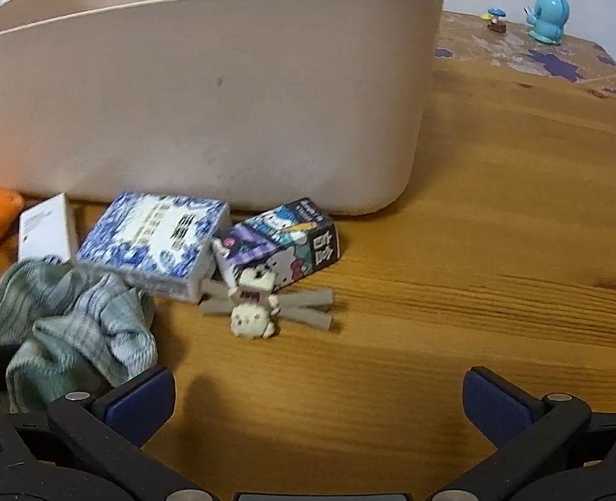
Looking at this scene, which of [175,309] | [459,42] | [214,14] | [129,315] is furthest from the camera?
[459,42]

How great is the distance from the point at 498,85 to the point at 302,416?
333 millimetres

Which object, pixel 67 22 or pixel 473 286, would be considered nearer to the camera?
pixel 67 22

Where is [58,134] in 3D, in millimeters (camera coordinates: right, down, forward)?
(-127, -60, 199)

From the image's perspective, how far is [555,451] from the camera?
6.6 cm

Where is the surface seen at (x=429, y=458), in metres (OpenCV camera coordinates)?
(0.043, 0.074, 0.145)

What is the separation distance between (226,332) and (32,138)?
0.149m

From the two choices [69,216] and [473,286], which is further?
[69,216]

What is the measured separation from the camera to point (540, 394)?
158 millimetres

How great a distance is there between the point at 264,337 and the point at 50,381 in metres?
0.087

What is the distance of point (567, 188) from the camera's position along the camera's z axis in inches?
9.90

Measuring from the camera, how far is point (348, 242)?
221mm

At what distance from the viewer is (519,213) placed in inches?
9.24

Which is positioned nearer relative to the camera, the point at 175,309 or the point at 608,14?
the point at 175,309

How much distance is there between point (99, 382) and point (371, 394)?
0.341 ft

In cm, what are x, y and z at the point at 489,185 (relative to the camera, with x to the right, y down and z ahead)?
(10.8, -4.0, 25.3)

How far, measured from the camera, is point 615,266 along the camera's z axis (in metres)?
0.204

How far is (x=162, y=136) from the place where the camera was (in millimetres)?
193

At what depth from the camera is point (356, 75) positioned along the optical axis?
0.163 m

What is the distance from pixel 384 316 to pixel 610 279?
0.127 metres

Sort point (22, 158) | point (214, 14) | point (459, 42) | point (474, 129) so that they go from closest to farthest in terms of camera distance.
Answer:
point (214, 14) < point (22, 158) < point (474, 129) < point (459, 42)

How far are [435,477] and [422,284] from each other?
0.294 ft

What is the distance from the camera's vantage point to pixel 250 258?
0.595ft
